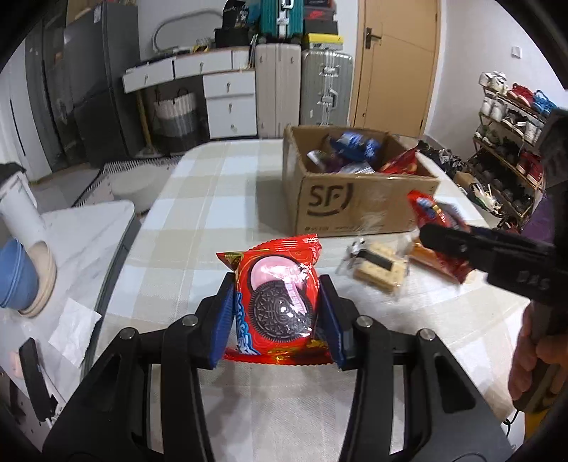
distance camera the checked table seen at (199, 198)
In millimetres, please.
approximately 422 mm
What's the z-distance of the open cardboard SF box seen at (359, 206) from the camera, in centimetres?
approximately 27.2 cm
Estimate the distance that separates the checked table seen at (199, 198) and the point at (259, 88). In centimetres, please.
approximately 136.8 cm
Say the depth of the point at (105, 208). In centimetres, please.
approximately 57.2 cm
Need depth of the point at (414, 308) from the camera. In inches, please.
approximately 9.1 in
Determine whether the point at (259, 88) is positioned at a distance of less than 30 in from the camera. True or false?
false
